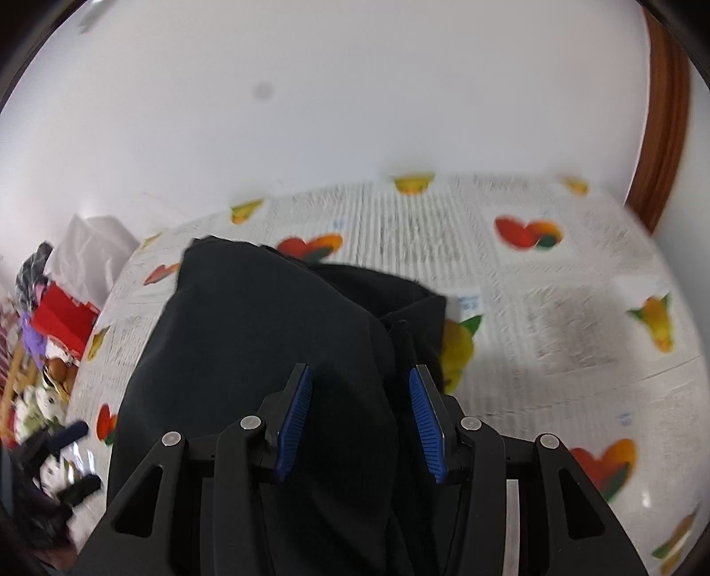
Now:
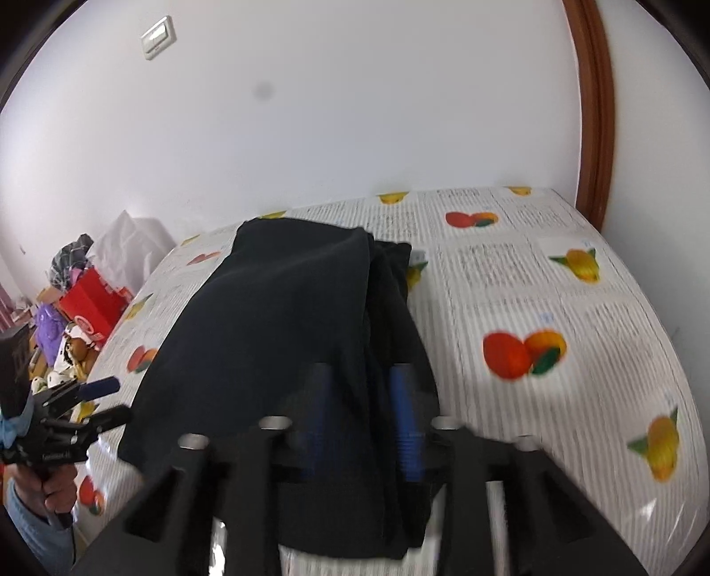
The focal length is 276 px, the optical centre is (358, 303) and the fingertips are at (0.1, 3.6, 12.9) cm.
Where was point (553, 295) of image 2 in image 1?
[633, 379]
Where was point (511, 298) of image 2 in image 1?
[590, 389]
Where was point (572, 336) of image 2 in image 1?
[647, 442]
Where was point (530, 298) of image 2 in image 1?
[610, 387]
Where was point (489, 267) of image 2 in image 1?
[564, 331]
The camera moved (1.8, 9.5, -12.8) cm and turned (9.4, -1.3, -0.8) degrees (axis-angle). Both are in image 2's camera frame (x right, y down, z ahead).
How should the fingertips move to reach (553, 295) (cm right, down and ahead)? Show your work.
Match in image 1: (633, 379)
Lens distortion: too large to triangulate
Estimated depth ≈ 24.3 cm
Right of the camera ≈ 21.1 cm
Down from the camera ≈ -0.8 cm
Offset = (right, down, depth) - fingertips = (21.1, -0.8, 24.3) - (0.1, 3.6, 12.9) = (21.0, -4.4, 11.4) cm
Between the fingers? no
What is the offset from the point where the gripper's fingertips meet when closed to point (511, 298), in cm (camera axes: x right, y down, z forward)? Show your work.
Match in image 1: (590, 389)
Lens distortion: too large to triangulate
Estimated depth ≈ 25.5 cm
Right of the camera ≈ 16.0 cm
Down from the camera ≈ -0.4 cm
Offset = (right, down, depth) - fingertips = (16.0, -0.4, 25.5) - (0.1, 3.6, 12.9) = (15.9, -4.0, 12.6) cm
Between the fingers? no
